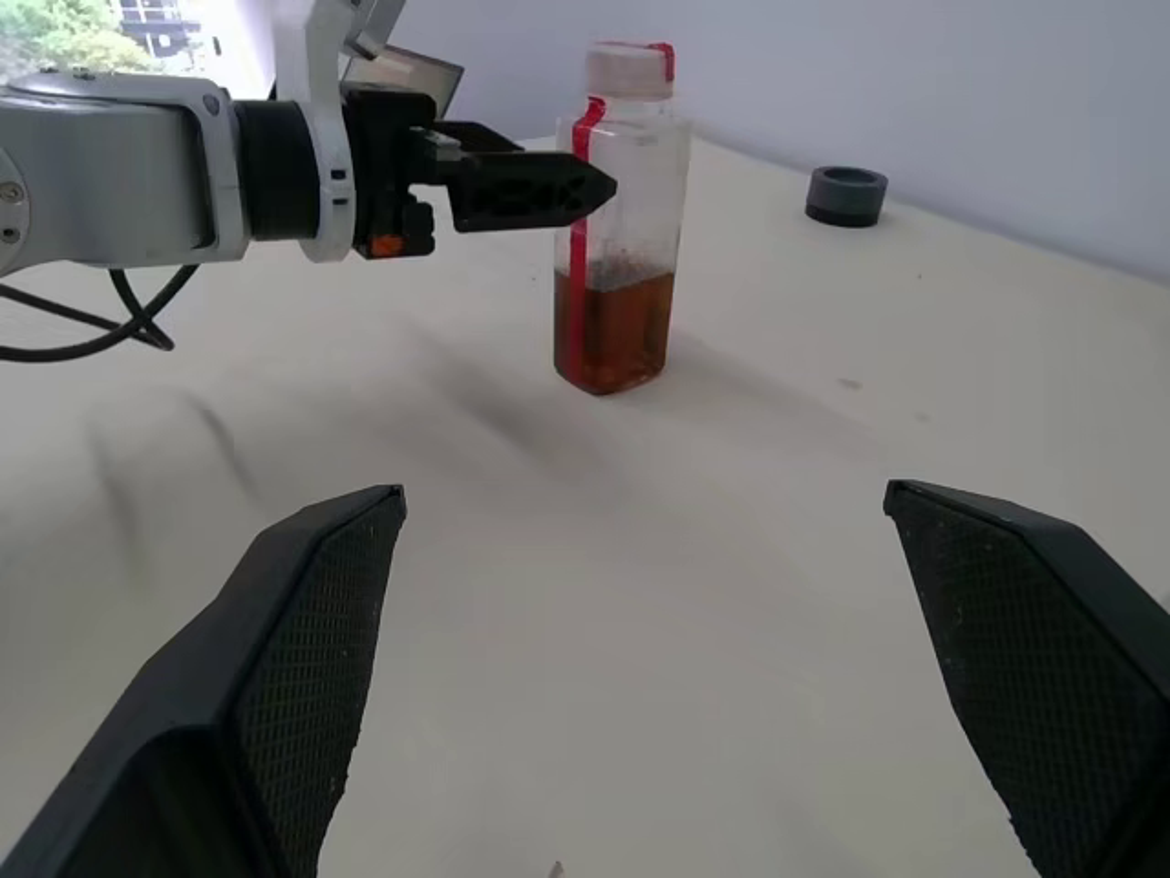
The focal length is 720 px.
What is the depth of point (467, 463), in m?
0.329
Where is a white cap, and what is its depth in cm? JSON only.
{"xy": [627, 72], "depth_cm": 28.9}
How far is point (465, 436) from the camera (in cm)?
34.6
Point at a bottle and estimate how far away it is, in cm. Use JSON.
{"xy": [615, 260], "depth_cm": 33.0}
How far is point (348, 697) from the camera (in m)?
0.079
